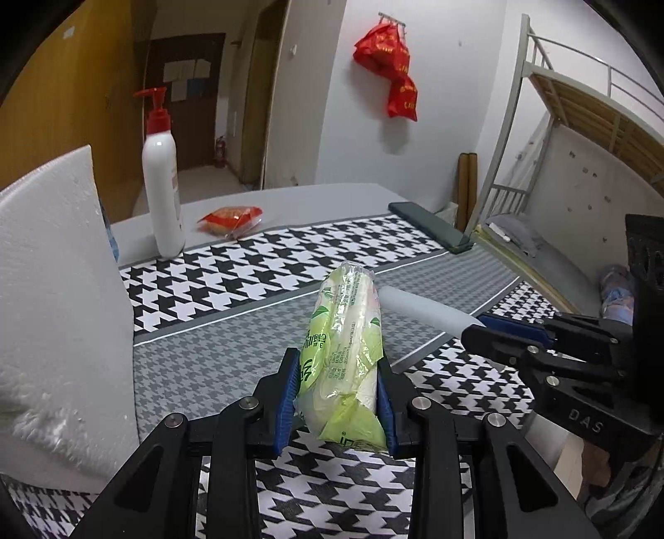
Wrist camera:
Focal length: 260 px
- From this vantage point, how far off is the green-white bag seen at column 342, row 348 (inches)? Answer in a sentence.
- The range from the camera to the green-white bag seen at column 342, row 348 is 3.9 inches.
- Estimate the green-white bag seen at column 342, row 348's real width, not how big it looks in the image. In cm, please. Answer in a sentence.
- For the green-white bag seen at column 342, row 348, the width is 3.4 centimeters.
